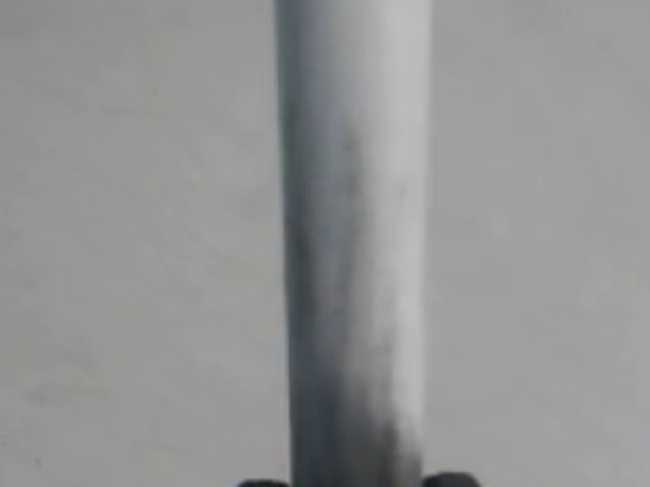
distance from the surface at (98, 322) to the surface at (491, 5) is roughly 13.7 cm
The estimated depth of the surface at (525, 220) from the camera is 28.6 cm.
The surface at (245, 337) sits 29.0 cm from the camera.
From the viewpoint of this photo, the surface at (619, 324) is 28.9 cm away.
The straight-line distance between the surface at (109, 101) and the surface at (619, 324) is 15.2 cm.
The surface at (495, 385) and the surface at (525, 220) are 4.7 cm apart.
Relative to the camera, the surface at (98, 322) sits at a depth of 29.1 cm.
The estimated depth of the surface at (109, 101) from the camera is 28.5 cm.
